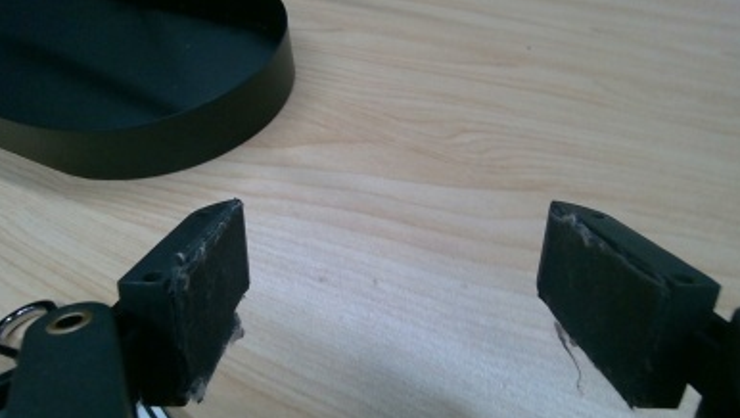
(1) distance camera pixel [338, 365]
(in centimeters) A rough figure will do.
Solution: Roughly 14 cm.
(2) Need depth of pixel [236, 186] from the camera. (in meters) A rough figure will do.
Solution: Roughly 0.19 m.
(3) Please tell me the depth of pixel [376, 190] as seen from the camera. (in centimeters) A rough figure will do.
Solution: Roughly 19 cm.
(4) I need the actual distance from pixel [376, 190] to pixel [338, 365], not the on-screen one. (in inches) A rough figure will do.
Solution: Roughly 3 in.
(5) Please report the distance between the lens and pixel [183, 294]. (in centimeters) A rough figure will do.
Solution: Roughly 7 cm.
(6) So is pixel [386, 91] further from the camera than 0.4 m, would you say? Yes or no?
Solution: No.
